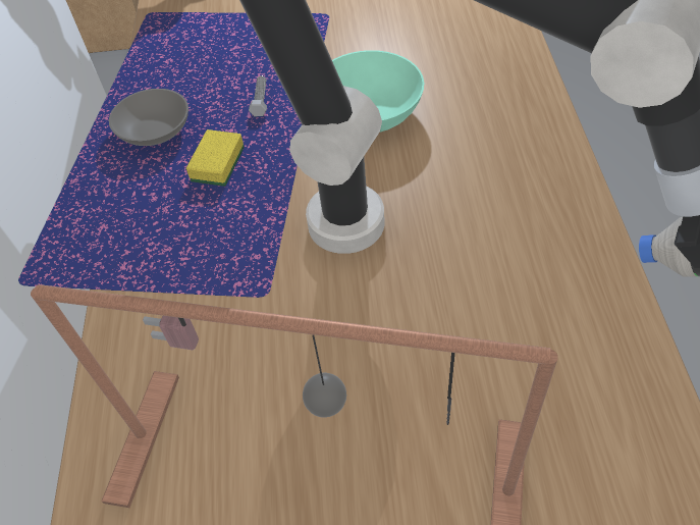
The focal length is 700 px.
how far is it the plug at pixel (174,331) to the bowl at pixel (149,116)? 66.5 cm.
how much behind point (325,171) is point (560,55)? 184.2 cm.
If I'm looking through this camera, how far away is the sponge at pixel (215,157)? 104.7 cm.
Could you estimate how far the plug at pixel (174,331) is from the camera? 58.3 cm.
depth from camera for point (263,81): 116.7 cm.
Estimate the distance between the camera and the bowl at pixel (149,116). 115.2 cm.
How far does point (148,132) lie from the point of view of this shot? 112.9 cm.
